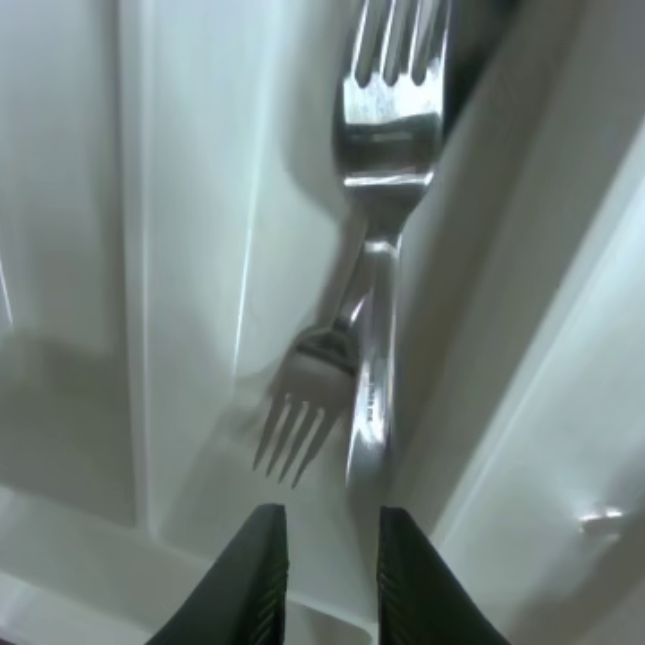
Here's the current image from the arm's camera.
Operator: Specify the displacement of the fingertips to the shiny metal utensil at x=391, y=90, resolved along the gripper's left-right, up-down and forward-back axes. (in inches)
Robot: 0.7 right, 2.5 up, 3.8 forward
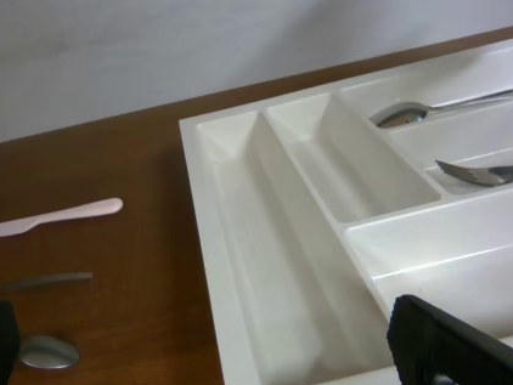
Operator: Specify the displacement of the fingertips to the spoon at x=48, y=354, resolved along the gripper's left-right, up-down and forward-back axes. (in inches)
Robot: 4.4 left, 6.4 down, 4.9 forward
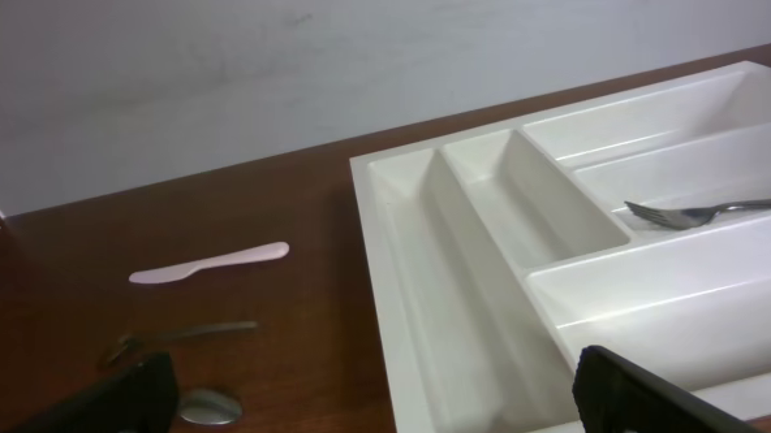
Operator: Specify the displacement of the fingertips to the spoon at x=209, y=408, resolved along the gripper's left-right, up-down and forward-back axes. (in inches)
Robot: 4.4 left, 6.4 down, 4.9 forward
